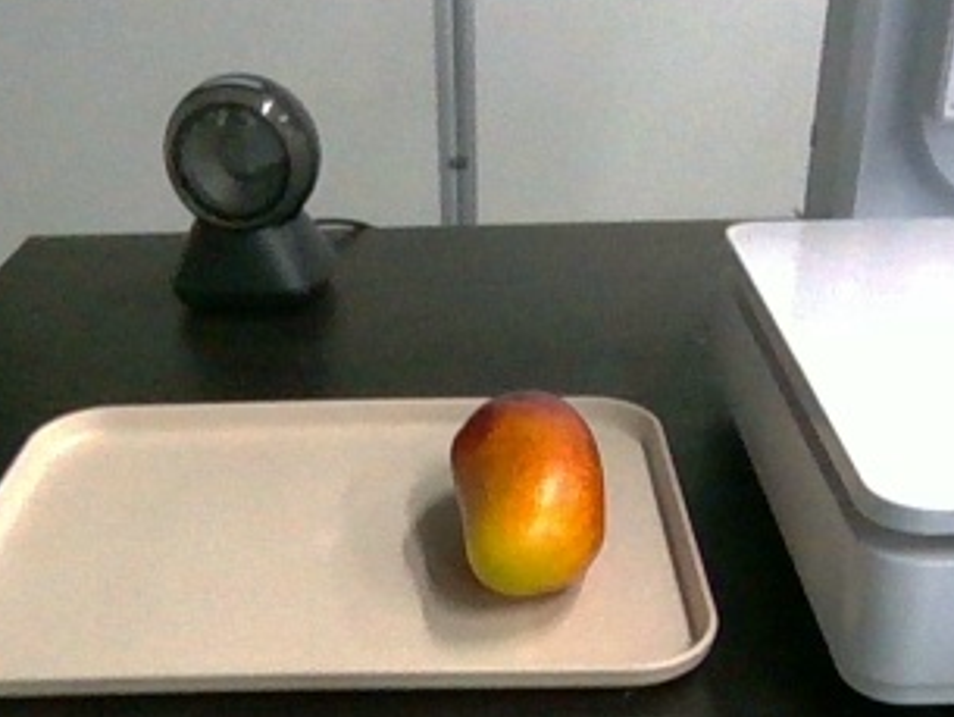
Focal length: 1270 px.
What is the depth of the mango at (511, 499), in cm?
48.8
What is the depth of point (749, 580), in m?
0.500
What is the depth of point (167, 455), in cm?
60.6
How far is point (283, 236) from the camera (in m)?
0.763
